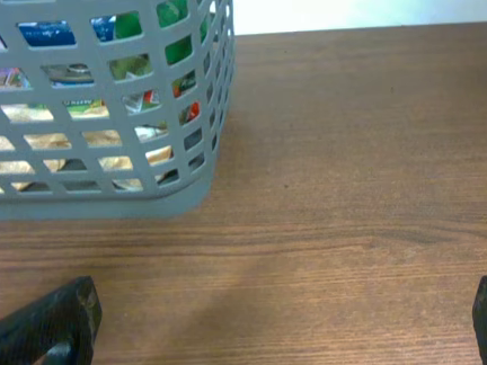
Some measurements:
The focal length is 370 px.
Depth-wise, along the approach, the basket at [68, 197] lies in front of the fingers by 175 millimetres.
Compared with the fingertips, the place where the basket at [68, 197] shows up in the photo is higher.
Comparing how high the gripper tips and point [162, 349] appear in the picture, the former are higher.
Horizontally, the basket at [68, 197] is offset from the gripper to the left.
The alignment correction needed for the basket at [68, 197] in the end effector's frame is 175 millimetres left and 74 millimetres down.
